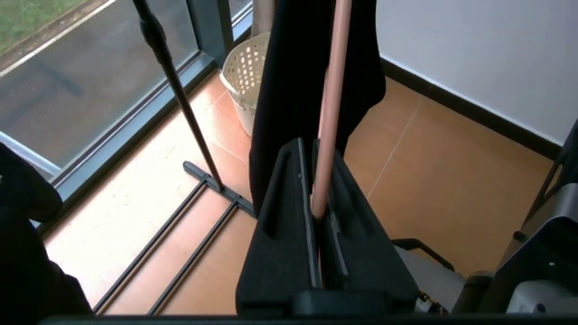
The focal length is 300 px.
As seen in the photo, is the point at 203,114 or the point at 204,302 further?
the point at 203,114

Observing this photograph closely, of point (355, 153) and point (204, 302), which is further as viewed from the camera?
point (355, 153)

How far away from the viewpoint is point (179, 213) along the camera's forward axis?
115.2 centimetres

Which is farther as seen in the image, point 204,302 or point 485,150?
point 485,150

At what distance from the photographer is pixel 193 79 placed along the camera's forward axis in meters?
1.392

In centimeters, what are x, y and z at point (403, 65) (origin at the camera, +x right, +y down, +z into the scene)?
(58.7, -49.1, 145.8)

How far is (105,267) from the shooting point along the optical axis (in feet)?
3.496

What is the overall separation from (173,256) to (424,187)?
1070 millimetres

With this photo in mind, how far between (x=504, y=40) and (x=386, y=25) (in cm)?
47.6

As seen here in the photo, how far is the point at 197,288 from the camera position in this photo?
1038mm

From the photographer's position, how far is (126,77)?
3.790ft

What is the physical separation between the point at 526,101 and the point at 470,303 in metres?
1.221

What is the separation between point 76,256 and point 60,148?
41.7 centimetres

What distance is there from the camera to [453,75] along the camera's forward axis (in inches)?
52.64

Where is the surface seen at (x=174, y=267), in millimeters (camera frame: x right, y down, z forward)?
(-409, 384, 1065)

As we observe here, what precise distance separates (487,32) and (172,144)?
1.376m

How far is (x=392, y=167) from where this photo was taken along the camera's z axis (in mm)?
1317

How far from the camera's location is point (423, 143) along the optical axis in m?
1.375

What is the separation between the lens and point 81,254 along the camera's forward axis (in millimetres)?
1086

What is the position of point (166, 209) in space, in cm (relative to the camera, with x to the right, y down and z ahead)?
(-47.9, 18.7, 116.6)

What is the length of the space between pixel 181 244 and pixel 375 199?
2.641 ft
